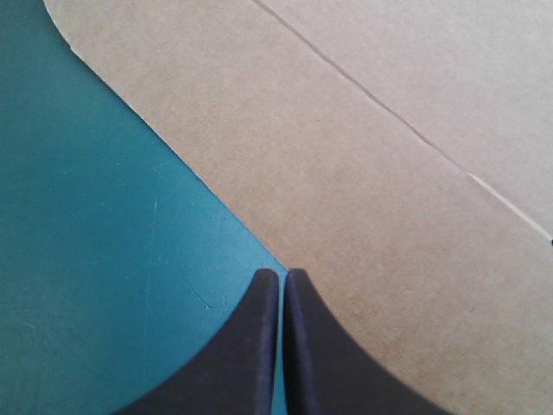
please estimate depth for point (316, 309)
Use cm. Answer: 9.5 centimetres, roughly.
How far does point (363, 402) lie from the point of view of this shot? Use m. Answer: Point (363, 402) sits about 0.062 metres away.
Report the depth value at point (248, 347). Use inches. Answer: Close to 3.1 inches.
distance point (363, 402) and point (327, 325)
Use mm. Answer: Somewhere around 26 millimetres.
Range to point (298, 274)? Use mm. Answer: Close to 114 millimetres.
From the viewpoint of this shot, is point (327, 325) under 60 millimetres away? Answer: no
